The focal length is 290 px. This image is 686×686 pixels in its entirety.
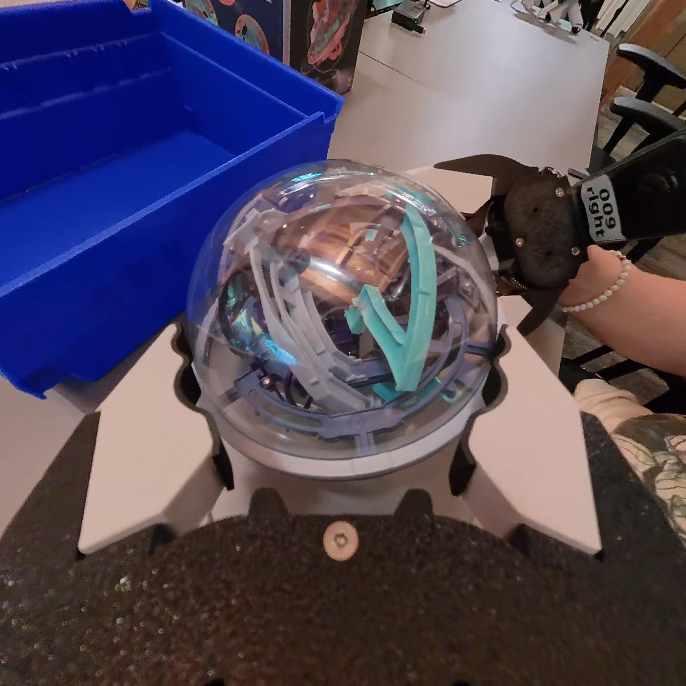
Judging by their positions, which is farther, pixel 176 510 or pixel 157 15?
pixel 157 15

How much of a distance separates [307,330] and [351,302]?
2.0 centimetres

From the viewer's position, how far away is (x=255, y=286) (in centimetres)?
11.1

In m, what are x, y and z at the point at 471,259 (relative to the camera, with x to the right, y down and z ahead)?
(0.054, -0.035, 0.121)

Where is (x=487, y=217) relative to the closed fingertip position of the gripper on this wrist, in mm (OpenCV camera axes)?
(103, -75, 53)

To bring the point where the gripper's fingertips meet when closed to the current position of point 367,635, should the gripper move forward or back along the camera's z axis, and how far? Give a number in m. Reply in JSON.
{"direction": "back", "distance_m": 0.113}

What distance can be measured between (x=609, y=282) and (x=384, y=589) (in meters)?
0.34

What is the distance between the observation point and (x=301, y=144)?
22.5 centimetres

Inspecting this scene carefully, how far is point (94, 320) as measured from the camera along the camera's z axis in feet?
0.53

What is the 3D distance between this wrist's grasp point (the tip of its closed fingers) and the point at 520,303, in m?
0.13

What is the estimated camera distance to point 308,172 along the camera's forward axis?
128mm

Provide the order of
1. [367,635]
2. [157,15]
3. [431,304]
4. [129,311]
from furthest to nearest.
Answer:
[157,15] > [129,311] > [431,304] > [367,635]

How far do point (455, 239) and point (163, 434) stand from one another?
12.4cm

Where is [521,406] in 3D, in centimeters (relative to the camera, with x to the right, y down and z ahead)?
(5.1, 1.8, 8.2)

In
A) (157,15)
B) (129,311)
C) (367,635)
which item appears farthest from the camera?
(157,15)

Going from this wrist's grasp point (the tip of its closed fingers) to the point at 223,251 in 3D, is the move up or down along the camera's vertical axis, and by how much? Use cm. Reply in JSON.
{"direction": "up", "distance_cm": 2.3}

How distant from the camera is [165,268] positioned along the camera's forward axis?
184 mm

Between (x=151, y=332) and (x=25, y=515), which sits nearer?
(x=25, y=515)

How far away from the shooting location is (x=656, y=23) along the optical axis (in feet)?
7.49

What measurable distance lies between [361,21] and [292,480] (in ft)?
1.91

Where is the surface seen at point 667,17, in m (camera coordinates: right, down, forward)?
(2.534, -2.546, 2.250)

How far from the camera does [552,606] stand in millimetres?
43

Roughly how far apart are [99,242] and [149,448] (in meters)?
0.12

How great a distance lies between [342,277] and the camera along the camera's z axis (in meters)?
0.11

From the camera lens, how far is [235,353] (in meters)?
0.11

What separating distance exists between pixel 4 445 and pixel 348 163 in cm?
25.3
